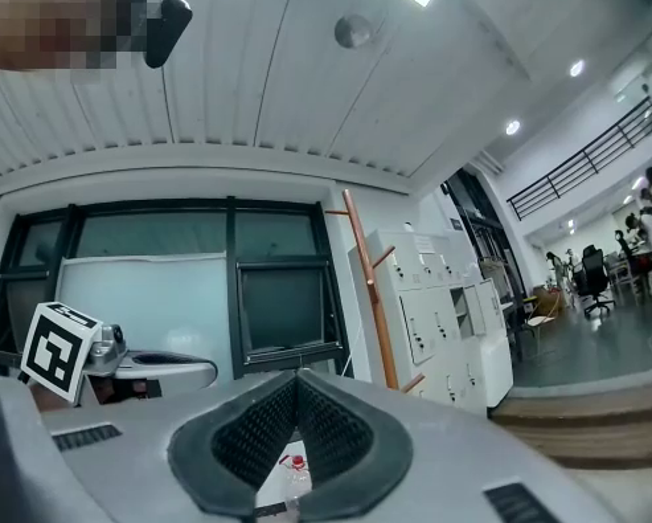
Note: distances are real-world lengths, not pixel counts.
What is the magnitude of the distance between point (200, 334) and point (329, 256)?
134.0 centimetres

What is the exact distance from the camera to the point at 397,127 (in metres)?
1.759

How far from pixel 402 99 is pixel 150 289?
2.670 metres

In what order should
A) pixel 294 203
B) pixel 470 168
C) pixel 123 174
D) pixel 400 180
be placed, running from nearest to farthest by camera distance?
1. pixel 123 174
2. pixel 294 203
3. pixel 400 180
4. pixel 470 168

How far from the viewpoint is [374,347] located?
4.510ft

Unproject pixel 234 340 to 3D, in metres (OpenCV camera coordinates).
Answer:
(-0.668, 0.592, 1.309)

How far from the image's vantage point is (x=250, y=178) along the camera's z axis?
161.9 cm

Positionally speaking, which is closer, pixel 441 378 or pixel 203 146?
pixel 441 378

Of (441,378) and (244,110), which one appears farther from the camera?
(244,110)

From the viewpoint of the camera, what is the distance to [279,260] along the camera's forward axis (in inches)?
67.55

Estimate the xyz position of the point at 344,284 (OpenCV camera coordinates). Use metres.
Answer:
(0.164, 0.196, 1.745)

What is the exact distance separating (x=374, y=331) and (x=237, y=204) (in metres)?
1.691

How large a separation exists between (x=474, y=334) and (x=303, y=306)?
153.2cm

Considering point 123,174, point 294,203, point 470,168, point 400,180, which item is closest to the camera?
point 123,174

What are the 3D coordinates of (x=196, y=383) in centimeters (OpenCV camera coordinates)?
(-13.1, 12.7, 15.9)

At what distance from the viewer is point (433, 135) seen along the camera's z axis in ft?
6.224

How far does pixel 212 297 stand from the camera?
1.422 m

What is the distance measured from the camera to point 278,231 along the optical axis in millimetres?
2015

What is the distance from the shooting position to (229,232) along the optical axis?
1619 millimetres

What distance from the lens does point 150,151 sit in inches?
47.84

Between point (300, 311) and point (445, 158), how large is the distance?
2.321m

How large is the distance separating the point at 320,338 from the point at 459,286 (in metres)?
1.320

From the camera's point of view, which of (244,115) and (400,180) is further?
(400,180)
